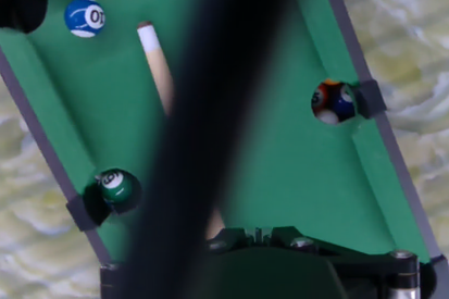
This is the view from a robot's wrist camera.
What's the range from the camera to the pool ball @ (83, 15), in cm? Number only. 31.7
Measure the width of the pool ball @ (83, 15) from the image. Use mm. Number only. 25
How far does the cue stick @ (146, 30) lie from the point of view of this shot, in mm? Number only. 334
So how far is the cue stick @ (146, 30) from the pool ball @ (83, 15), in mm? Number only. 41
